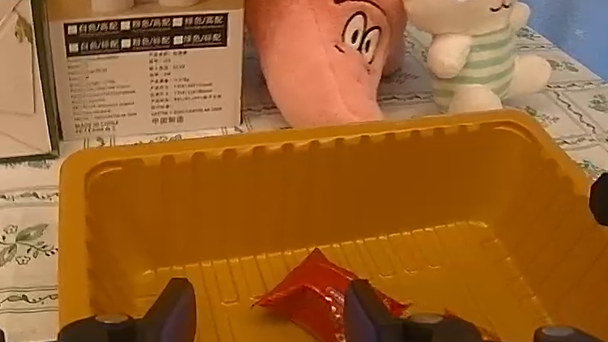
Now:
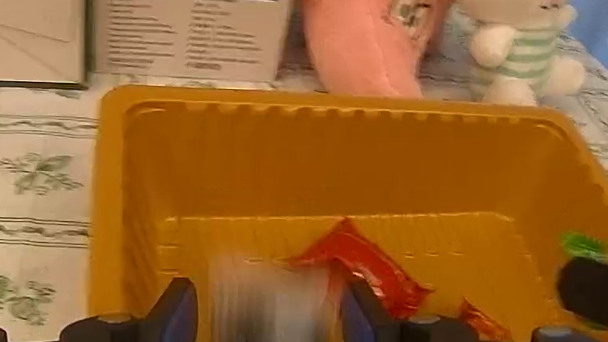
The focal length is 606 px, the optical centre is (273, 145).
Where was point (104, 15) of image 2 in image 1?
[64, 84]
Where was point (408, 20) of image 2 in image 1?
[360, 45]
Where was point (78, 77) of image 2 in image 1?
[48, 147]
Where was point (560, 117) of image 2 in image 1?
[524, 116]
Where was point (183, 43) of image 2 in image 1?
[145, 100]
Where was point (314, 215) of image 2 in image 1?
[286, 250]
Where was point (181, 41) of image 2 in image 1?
[143, 99]
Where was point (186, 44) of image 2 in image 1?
[148, 102]
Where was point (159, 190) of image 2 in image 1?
[131, 245]
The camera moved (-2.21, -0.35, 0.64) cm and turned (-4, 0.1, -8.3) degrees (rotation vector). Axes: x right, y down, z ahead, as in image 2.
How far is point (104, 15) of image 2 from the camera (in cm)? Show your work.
Same point in image 1: (64, 84)
Lens distortion: too large to triangulate
Depth by eye ≈ 38.5 cm
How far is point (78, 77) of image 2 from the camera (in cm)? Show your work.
Same point in image 1: (48, 147)
Lens distortion: too large to triangulate
Depth by eye ≈ 38.5 cm
